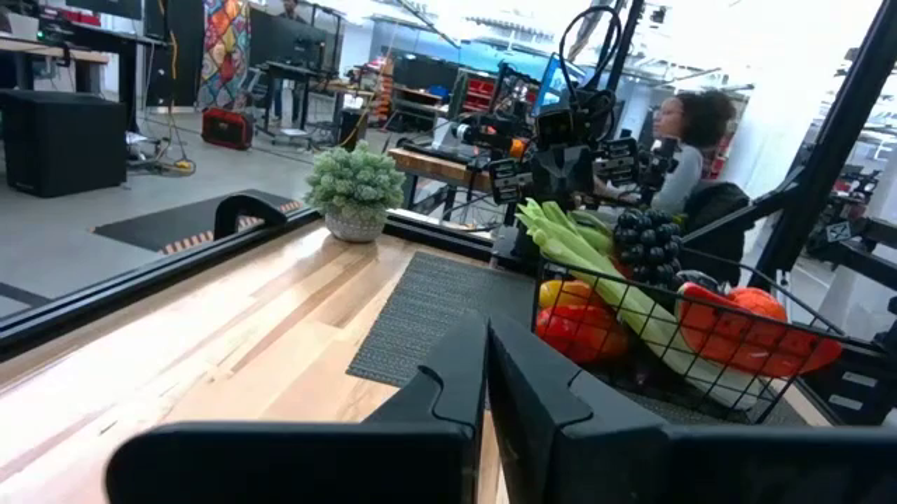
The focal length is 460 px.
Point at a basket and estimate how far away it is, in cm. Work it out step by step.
Position in the image: (715, 359)
Edges: (533, 329), (836, 359)
Size in the image = sqrt((836 - 533)^2 + (359 - 329)^2) = 304 px
Real size: about 30.0 cm
Depth = focal length * real size / size in the image = 460 * 30.0 / 304 = 45.4 cm
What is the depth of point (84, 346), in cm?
35.9
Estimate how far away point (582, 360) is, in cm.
49.6
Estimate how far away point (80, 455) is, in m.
0.271
